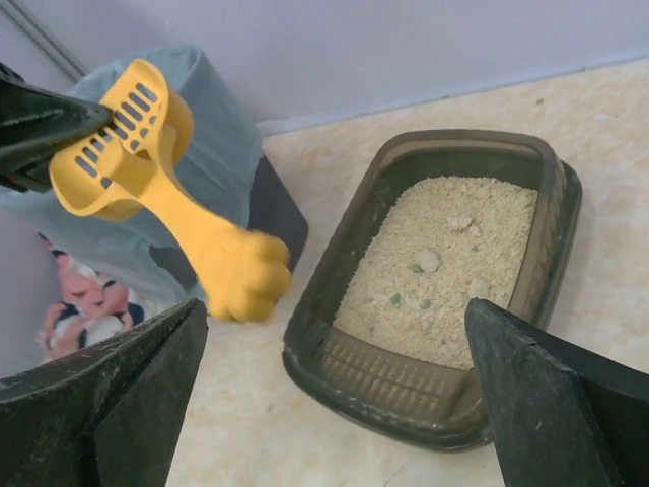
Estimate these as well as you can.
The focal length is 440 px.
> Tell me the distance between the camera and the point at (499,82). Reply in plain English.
Somewhere near 0.715 metres.
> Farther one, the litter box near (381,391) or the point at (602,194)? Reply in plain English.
That's the point at (602,194).
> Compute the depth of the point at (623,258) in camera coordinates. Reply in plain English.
Around 0.447 metres.
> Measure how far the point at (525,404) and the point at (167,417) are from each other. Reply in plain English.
I'd say 0.091 metres.
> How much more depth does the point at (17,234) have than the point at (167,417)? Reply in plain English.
0.711 metres more distance.
